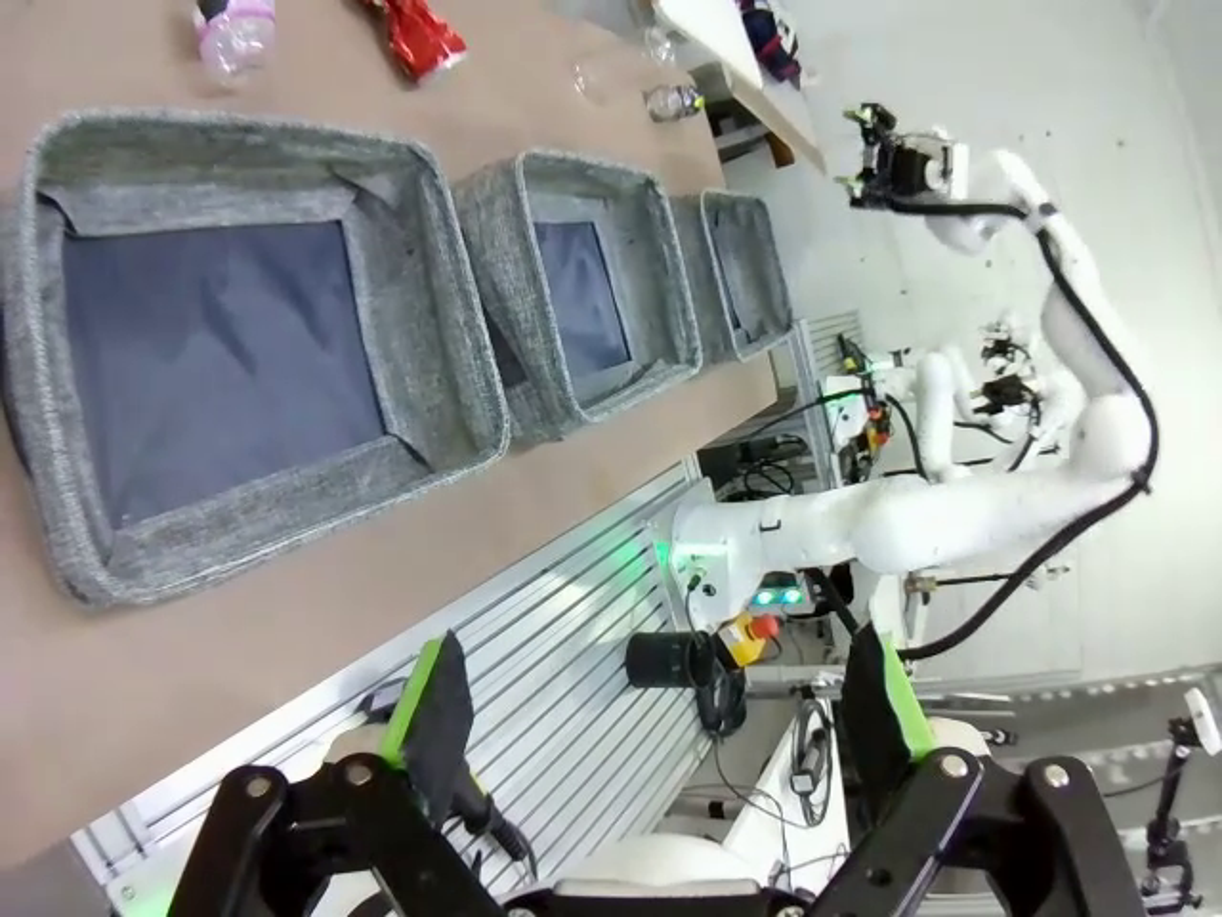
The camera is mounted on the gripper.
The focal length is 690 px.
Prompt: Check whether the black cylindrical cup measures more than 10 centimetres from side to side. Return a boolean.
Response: False

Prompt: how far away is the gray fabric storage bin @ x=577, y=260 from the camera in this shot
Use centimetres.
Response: 68.4

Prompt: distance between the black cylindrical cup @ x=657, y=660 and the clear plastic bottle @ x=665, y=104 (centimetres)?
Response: 78.2

